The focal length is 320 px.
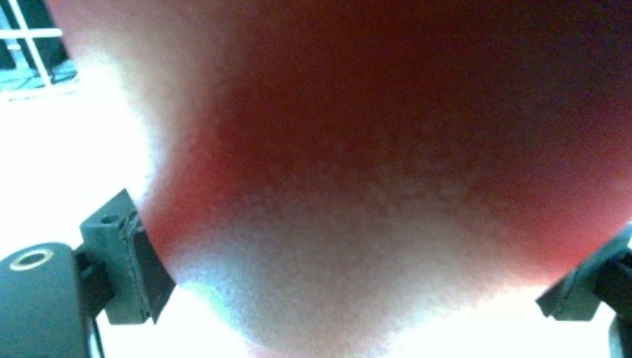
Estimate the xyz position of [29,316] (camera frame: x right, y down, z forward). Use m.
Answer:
(-0.045, 0.022, 0.050)

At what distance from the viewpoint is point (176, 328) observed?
6.24 inches

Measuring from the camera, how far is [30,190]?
211 millimetres

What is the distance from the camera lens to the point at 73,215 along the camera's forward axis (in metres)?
0.20

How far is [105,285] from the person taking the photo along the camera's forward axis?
0.227 ft

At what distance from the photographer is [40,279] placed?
0.06m

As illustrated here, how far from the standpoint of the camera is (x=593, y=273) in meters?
0.07

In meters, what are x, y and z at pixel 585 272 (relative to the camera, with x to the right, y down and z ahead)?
(0.058, 0.020, 0.069)

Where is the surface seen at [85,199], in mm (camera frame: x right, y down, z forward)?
(-152, 13, 212)

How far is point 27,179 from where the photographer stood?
0.22 metres

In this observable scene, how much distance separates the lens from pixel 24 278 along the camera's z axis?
5.8cm

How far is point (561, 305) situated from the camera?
2.90 inches

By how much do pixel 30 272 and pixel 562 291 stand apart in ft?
0.36
